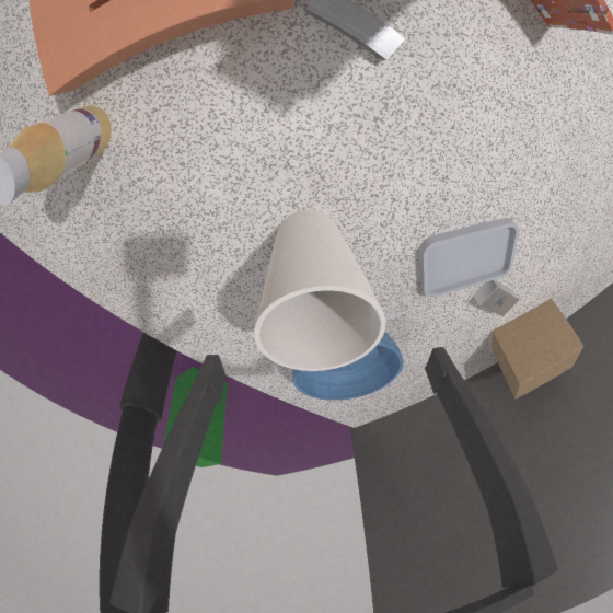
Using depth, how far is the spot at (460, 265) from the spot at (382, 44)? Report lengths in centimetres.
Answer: 22.4
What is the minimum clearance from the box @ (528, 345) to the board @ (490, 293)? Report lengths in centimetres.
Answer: 5.5
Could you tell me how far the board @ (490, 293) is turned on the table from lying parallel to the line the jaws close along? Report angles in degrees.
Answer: 24
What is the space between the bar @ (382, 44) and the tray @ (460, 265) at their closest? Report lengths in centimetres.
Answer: 16.1
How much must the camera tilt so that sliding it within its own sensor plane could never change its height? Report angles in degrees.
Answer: 45
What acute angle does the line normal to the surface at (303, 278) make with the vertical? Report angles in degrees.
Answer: 84
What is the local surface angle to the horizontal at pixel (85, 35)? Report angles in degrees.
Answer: 0
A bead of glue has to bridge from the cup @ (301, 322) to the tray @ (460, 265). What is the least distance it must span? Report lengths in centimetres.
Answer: 8.0
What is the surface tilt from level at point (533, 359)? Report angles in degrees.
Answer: 90
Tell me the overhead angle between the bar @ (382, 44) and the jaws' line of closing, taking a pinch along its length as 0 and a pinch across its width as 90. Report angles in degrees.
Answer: 33
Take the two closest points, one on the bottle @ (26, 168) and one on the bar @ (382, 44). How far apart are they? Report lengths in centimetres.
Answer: 15.8
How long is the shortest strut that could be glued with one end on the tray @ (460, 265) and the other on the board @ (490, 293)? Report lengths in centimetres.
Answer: 0.5
